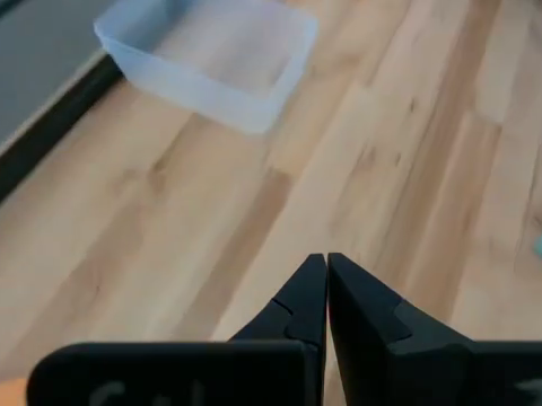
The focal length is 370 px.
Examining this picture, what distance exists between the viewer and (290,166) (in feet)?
1.210

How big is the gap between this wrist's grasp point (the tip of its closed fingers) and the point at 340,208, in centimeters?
24.7

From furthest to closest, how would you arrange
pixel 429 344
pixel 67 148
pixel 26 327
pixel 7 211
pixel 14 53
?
1. pixel 14 53
2. pixel 67 148
3. pixel 7 211
4. pixel 26 327
5. pixel 429 344

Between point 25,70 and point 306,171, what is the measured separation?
1.621m

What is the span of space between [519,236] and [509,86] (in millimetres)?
202

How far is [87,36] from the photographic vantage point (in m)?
1.627

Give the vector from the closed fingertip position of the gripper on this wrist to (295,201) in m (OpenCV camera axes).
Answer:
(0.007, -0.022, 0.243)

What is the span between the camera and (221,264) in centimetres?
32.2

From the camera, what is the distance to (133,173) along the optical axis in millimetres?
359

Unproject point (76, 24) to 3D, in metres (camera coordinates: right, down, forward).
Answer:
(-0.854, -0.787, 1.654)

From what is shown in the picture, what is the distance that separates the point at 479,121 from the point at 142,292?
394 millimetres

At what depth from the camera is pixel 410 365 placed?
1.85 inches

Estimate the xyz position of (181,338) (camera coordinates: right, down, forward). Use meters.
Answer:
(-0.071, 0.109, 0.295)

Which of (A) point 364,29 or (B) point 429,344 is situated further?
(A) point 364,29

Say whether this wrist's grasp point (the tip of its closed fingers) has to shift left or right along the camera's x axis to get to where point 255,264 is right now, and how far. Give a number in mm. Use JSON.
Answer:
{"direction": "left", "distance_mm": 29}

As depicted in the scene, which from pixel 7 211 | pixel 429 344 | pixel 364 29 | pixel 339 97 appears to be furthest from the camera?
pixel 364 29

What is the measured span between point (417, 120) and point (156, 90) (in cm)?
28.4

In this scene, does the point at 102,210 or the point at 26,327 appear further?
the point at 102,210

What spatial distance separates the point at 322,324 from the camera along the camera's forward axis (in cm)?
6.5

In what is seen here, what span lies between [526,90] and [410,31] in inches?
6.35

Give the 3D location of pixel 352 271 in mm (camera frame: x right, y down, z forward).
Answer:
(21, 17, 90)

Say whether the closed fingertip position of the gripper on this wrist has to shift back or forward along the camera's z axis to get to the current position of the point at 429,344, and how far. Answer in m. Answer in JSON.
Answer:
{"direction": "back", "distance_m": 0.054}

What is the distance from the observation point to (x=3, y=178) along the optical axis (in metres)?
0.337

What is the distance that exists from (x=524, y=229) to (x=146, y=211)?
0.365 m

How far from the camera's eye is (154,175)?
0.359 metres

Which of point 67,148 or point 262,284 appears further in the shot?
point 67,148

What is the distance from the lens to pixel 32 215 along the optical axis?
1.104 ft
